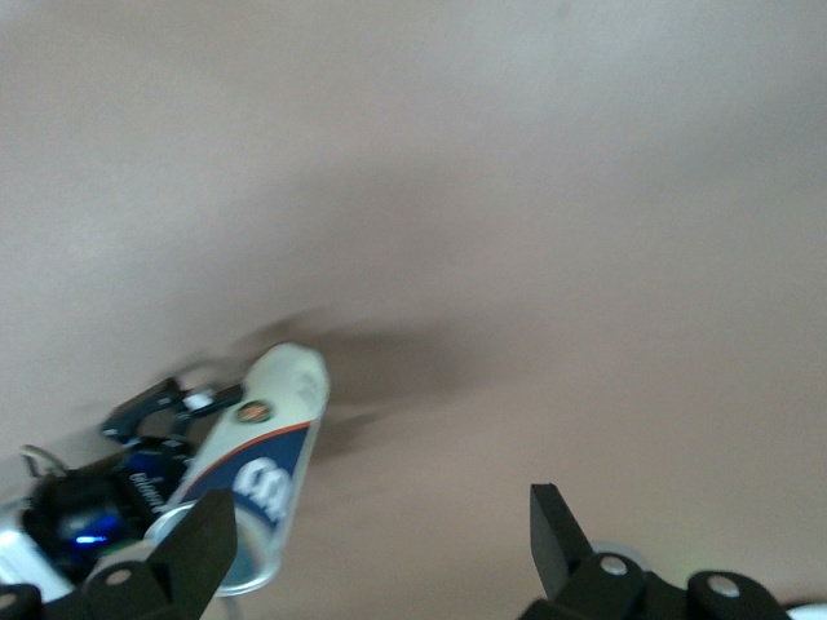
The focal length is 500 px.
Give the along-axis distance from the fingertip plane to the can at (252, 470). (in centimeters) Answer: 14
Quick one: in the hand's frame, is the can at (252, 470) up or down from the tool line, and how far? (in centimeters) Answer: down: 6
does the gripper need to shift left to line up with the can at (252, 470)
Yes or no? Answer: yes
